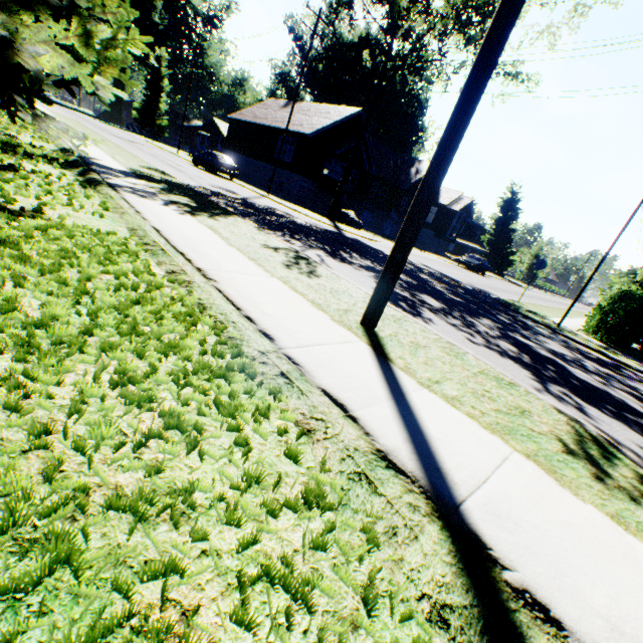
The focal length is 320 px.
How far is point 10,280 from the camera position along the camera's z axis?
2375 mm

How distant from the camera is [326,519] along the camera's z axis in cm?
153

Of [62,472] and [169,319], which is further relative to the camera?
[169,319]

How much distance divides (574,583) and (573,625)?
26cm

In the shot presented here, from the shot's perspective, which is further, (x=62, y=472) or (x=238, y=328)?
(x=238, y=328)

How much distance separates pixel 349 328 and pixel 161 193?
659 centimetres

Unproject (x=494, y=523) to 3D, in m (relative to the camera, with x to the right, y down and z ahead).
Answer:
(0.95, 1.10, 1.75)

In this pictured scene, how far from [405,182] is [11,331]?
4320cm

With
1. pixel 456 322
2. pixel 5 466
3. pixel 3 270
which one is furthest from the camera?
pixel 456 322

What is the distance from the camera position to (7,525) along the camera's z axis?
106 centimetres

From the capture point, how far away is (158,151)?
2836cm

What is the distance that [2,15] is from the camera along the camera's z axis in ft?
8.71

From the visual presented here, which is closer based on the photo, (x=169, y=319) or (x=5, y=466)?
(x=5, y=466)

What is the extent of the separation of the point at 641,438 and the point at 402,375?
3690 mm

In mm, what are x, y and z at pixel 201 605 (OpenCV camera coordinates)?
(-401, 947, 1073)

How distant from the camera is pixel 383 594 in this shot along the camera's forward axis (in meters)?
1.32

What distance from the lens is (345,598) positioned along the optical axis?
1.25 meters

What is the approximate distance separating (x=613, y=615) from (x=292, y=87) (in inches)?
2691

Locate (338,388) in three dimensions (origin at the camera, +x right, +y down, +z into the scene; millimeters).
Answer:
(127, 514, 2473)

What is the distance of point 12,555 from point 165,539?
0.45 metres

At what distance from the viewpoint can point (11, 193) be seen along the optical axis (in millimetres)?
4195

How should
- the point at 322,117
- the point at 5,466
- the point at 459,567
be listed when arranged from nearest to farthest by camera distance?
the point at 5,466 → the point at 459,567 → the point at 322,117

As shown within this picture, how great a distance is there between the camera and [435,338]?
474cm
